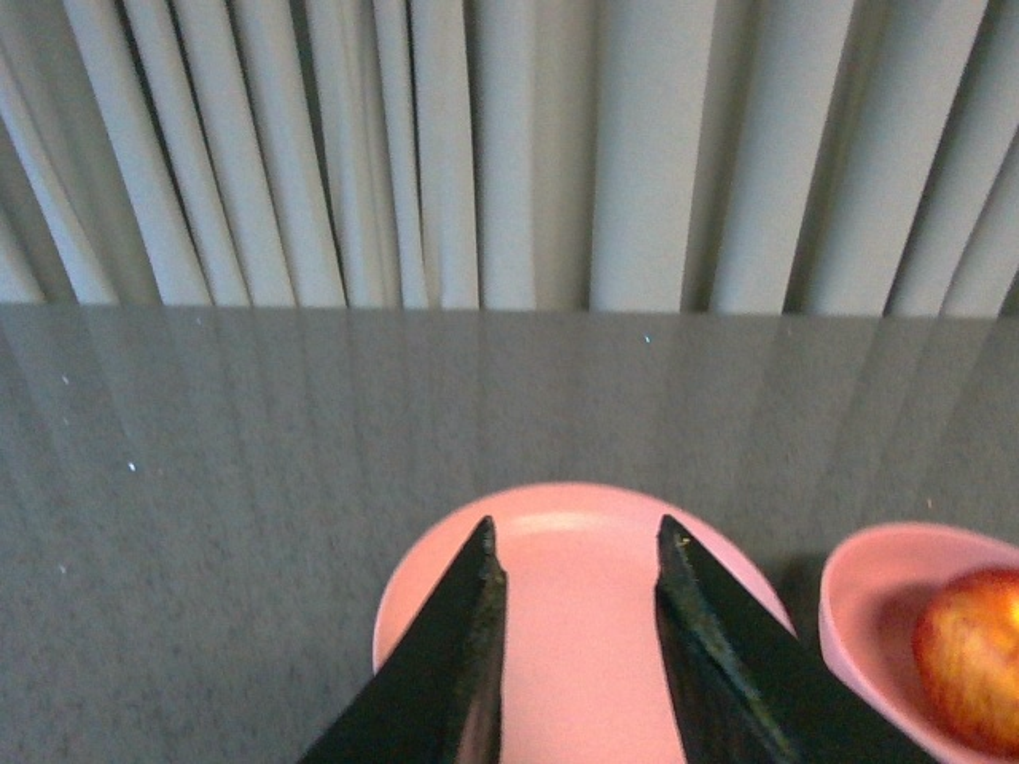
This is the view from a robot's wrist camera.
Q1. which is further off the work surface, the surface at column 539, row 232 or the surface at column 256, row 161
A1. the surface at column 256, row 161

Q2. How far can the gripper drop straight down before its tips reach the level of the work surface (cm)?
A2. 19.8 cm

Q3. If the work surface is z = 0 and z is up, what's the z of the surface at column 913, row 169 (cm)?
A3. 15.9 cm

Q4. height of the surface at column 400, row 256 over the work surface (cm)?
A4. 5.6 cm

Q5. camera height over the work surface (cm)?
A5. 26.9 cm

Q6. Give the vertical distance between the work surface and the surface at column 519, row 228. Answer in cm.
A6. 8.9 cm

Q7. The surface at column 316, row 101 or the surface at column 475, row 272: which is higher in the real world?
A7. the surface at column 316, row 101

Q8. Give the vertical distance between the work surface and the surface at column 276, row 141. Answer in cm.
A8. 16.7 cm

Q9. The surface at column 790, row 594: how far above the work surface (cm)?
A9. 0.0 cm

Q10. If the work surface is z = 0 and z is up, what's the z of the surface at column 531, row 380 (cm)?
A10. 0.0 cm

